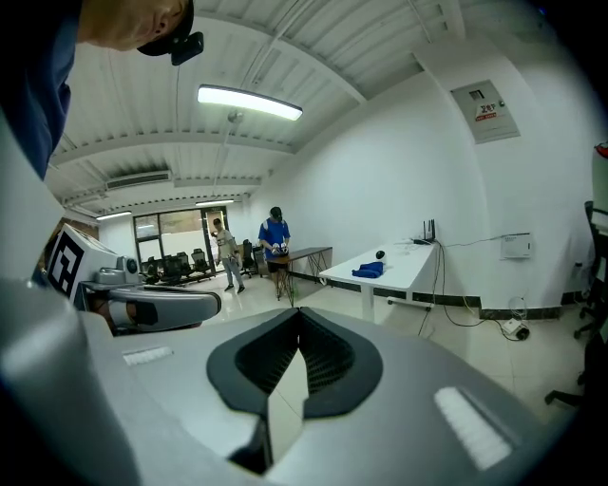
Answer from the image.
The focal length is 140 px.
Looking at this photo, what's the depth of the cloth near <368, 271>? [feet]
About 2.3 ft.

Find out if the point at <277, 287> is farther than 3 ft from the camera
Yes.

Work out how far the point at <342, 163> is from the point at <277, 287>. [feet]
About 6.9 ft.

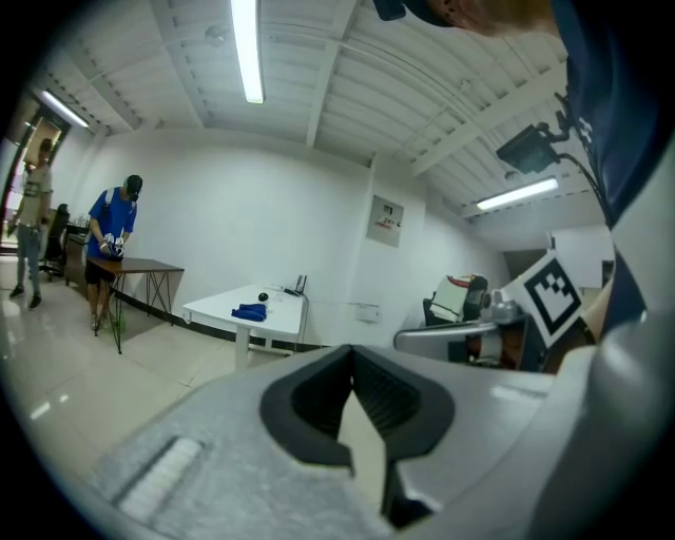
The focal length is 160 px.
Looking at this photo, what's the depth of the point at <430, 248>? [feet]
About 7.4 ft.

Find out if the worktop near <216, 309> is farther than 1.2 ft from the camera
Yes.

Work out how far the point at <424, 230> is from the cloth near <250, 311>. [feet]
About 7.9 ft.

